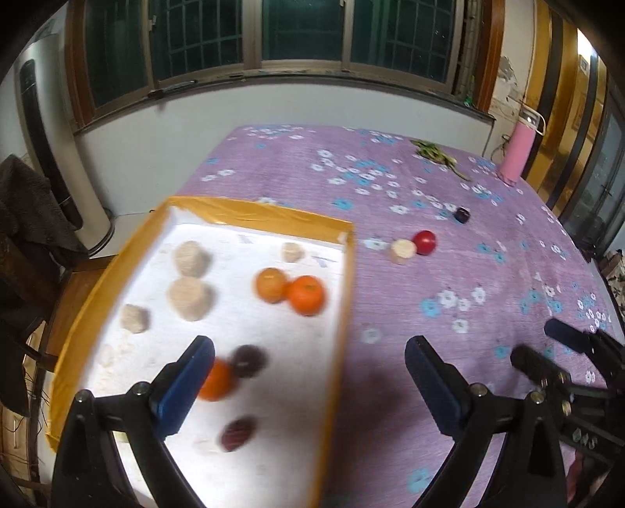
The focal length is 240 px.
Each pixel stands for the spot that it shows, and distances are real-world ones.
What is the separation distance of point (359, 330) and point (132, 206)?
1.976 metres

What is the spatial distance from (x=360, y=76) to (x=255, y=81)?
20.63 inches

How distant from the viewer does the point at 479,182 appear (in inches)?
16.86

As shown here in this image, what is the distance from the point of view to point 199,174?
1.230ft

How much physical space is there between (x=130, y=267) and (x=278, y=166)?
28.6 centimetres

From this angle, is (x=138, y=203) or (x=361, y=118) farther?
(x=138, y=203)

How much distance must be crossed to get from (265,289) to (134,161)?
164.2 cm

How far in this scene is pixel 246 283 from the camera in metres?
0.231

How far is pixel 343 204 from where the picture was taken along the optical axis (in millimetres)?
329

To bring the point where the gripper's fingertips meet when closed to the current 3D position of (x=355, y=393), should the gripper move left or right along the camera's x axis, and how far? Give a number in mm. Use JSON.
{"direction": "right", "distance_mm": 38}

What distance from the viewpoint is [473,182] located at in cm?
42.2

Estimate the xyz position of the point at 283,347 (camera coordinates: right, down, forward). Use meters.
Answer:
(-0.021, 0.067, 0.194)

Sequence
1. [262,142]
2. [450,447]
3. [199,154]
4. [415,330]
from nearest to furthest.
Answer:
[450,447]
[415,330]
[262,142]
[199,154]

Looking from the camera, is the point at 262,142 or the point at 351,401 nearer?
the point at 351,401

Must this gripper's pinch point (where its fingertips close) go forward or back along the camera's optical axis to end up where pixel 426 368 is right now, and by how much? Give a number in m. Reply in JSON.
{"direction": "back", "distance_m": 0.049}

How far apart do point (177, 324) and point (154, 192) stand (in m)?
1.649

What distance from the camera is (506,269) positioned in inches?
10.26

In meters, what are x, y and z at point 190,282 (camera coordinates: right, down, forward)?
(-0.104, 0.012, 0.194)

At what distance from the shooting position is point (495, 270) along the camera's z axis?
25.9cm

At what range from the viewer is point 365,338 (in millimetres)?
204

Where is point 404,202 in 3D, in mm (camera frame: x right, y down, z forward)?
(148, -103, 343)

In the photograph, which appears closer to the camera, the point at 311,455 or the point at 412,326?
the point at 311,455

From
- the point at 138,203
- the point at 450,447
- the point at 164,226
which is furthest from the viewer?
the point at 138,203

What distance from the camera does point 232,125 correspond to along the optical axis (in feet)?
3.555

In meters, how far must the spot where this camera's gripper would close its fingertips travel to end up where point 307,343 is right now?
0.074

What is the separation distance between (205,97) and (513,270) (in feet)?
4.621

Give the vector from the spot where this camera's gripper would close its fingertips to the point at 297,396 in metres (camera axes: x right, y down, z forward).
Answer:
(-0.008, 0.065, 0.038)
